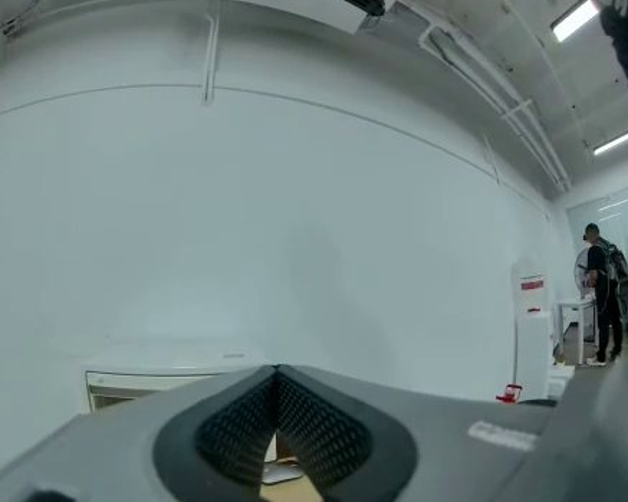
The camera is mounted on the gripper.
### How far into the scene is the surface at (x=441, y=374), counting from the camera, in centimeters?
About 99.5 cm.

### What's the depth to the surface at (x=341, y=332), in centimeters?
About 80.3 cm.

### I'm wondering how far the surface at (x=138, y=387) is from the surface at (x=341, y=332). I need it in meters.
About 0.680 m.

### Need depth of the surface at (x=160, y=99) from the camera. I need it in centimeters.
About 70.5 cm.

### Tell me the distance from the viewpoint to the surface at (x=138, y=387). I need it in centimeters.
About 28.1 cm.

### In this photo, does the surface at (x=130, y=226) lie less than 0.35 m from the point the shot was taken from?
No.

